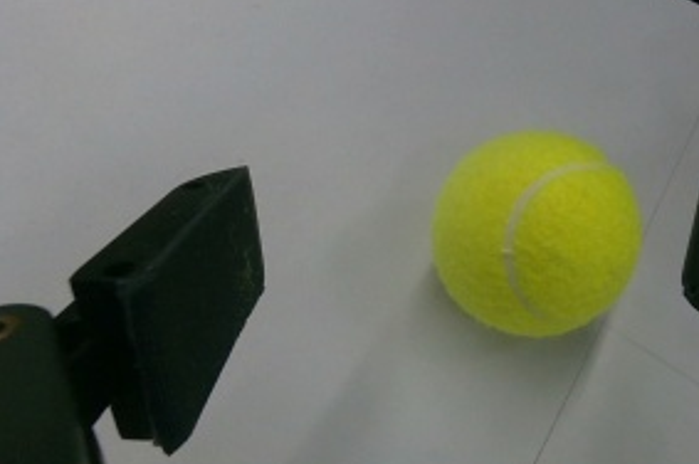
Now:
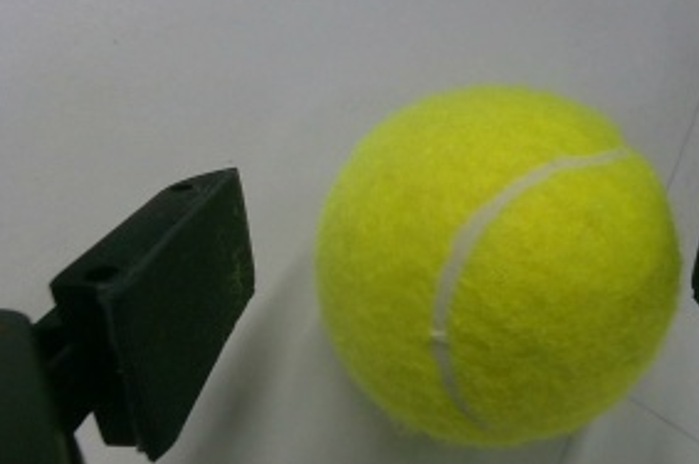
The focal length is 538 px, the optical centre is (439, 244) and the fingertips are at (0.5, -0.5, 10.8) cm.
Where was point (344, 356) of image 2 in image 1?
[452, 274]
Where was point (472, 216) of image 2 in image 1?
[524, 191]
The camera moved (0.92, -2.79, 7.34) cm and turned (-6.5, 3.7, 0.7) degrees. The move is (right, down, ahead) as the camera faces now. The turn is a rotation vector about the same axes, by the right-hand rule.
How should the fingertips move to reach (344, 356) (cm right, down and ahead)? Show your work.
Match in image 1: (452, 274)
Lens distortion: small
Corrected for the turn = (452, 274) rotated by (6.5, -3.7, -0.7) degrees = (417, 213)
Shift in y = 213 - 356 = -143 px
Pixels from centre = 213 - 244 = -31 px
Depth = (focal length · move down - pixels from centre · move ahead) / shift = (538 · (-2.79) - (-31) · 7.34) / (-143) = (-1501.02 - (-227.54)) / (-143) = -1273.48 / (-143) = 8.9 cm
Right of the camera = (x - centre x) · depth / focal length = (344 - 439) · 8.9 / 538 = -1.6 cm
Down from the camera = (y - centre y) · depth / focal length = (356 - 244) · 8.9 / 538 = 1.9 cm
From the fingertips = (right, down, depth) - fingertips = (-1.6, 1.9, 8.9) - (0.5, -0.5, 10.8) = (-2.1, 2.4, -1.9) cm
Between the fingers? maybe
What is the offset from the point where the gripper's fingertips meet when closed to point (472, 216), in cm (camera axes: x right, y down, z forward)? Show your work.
Match in image 1: (524, 191)
Lens distortion: small
Corrected for the turn = (524, 191) rotated by (6.5, -3.7, -0.7) degrees = (489, 128)
Shift in y = 128 - 216 = -88 px
Pixels from centre = 128 - 244 = -116 px
Depth = (focal length · move down - pixels from centre · move ahead) / shift = (538 · (-2.79) - (-116) · 7.34) / (-88) = (-1501.02 - (-851.44)) / (-88) = -649.58 / (-88) = 7.4 cm
Right of the camera = (x - centre x) · depth / focal length = (472 - 439) · 7.4 / 538 = 0.5 cm
Down from the camera = (y - centre y) · depth / focal length = (216 - 244) · 7.4 / 538 = -0.4 cm
From the fingertips = (right, down, depth) - fingertips = (0.5, -0.4, 7.4) - (0.5, -0.5, 10.8) = (0.0, 0.1, -3.4) cm
Between the fingers? maybe
